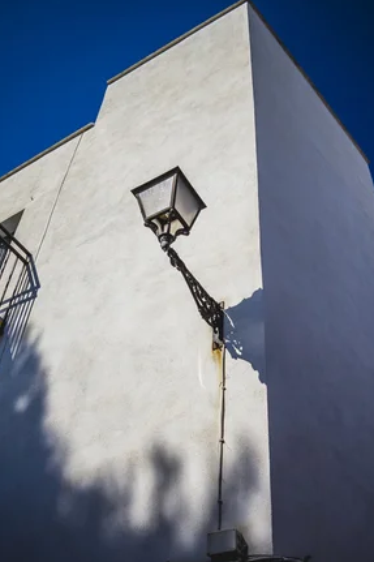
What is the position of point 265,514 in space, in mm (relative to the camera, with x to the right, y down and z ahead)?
(475, 1415, 2906)

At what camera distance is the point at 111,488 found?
369 centimetres

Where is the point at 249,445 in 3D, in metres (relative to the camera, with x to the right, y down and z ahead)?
(0.42, 1.11, 3.27)

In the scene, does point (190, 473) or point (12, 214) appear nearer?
point (190, 473)

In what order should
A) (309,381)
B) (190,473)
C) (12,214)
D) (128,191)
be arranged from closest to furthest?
(190,473) → (309,381) → (128,191) → (12,214)

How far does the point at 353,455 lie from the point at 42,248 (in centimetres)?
511

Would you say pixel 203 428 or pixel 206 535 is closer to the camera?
pixel 206 535

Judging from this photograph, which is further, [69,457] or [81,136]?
[81,136]

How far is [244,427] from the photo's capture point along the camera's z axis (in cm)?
338

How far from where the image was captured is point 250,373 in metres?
3.66

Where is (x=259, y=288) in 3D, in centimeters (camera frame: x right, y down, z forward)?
(61, 7, 418)

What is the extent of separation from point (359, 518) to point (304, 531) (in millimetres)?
892

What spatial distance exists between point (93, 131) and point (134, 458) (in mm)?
6830

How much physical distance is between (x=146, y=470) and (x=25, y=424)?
5.62ft

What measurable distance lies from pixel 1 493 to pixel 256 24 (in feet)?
26.6

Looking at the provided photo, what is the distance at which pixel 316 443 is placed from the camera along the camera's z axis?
12.1 ft

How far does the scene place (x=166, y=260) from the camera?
5.26 m

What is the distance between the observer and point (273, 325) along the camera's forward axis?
13.1 ft

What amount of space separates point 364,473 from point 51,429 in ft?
9.20

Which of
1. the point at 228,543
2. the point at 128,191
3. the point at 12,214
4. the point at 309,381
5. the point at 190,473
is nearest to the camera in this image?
the point at 228,543

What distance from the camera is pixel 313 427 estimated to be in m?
3.77

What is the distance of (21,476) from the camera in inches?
170

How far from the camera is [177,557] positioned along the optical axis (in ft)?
9.93
